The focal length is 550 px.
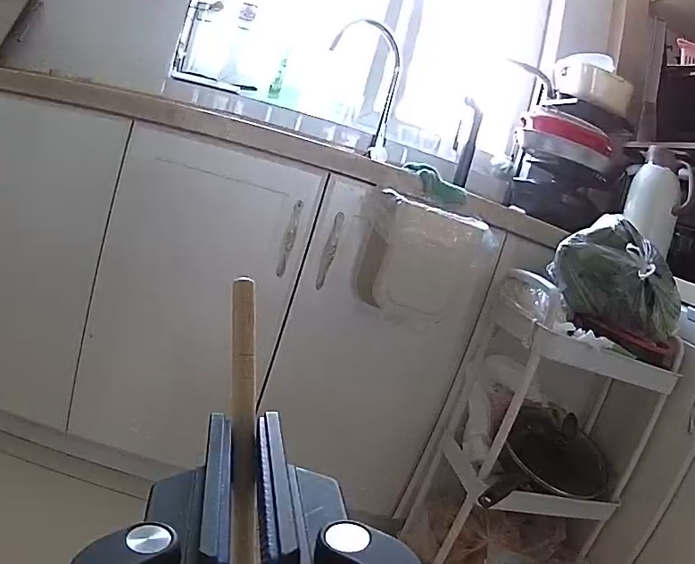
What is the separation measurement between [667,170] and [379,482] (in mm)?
964

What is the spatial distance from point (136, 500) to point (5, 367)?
1.296 ft

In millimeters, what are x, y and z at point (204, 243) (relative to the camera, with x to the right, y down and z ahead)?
(-258, -71, 975)

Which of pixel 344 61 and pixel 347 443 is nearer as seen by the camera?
pixel 347 443

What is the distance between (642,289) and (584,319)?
0.114 m

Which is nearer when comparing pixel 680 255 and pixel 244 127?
pixel 244 127

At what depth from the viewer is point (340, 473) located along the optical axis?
3.664ft

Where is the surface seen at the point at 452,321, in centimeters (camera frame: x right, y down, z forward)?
(20.9, 7.5, 107.0)

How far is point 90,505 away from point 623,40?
1.933 metres

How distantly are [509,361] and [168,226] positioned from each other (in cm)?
65.8

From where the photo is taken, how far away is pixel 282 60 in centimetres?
148.1

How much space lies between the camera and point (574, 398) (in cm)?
110.7

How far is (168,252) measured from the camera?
0.969 m

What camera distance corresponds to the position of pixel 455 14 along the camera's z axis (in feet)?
5.075

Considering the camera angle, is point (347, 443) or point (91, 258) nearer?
point (91, 258)

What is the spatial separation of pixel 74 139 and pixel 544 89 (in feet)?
4.142

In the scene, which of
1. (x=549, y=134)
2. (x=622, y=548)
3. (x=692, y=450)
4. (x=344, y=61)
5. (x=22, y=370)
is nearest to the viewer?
(x=692, y=450)

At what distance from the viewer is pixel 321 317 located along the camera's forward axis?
40.63 inches

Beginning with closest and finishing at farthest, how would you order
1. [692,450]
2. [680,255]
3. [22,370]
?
[692,450], [22,370], [680,255]

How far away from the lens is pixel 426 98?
157.9cm

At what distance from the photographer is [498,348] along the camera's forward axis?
98.5cm

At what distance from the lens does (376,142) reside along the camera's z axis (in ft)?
4.557

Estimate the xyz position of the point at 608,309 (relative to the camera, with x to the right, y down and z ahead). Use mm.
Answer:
(439, 43, 842)
